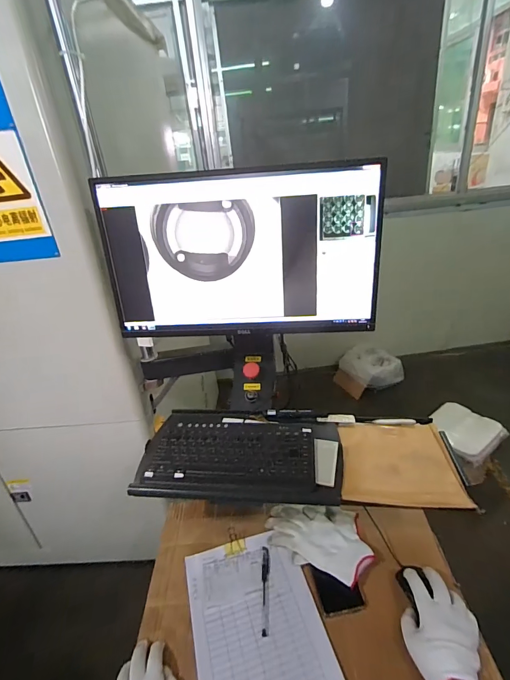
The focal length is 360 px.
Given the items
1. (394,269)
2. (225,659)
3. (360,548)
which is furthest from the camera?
(394,269)

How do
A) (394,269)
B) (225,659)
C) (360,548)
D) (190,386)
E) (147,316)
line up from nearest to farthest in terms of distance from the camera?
(225,659) < (360,548) < (147,316) < (190,386) < (394,269)

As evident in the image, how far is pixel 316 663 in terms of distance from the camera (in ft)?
1.803

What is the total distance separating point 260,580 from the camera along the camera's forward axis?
66.3cm

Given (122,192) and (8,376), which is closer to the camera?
(122,192)

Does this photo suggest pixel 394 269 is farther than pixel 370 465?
Yes

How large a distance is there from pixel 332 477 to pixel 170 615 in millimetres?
379

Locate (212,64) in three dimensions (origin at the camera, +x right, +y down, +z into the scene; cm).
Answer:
(-20.1, -130.4, 168.4)

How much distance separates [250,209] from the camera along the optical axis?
0.669 m

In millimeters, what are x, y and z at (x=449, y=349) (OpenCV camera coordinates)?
(1202, 61, 2197)

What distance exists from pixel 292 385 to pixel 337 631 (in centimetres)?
172.2

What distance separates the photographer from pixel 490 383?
2211 mm

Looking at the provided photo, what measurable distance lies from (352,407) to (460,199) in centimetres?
125.5

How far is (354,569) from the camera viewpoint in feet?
2.090

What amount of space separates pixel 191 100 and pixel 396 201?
1.320 m

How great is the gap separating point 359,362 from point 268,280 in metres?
1.575

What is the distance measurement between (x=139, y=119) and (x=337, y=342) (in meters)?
1.571

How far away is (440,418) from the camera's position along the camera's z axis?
57.45 inches

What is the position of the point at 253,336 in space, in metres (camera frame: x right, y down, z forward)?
(-0.004, -0.009, 0.896)

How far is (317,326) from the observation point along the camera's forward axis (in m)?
0.762

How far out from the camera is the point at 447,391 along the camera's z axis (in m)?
2.231

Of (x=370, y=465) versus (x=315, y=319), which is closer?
(x=370, y=465)

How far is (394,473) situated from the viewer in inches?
24.92
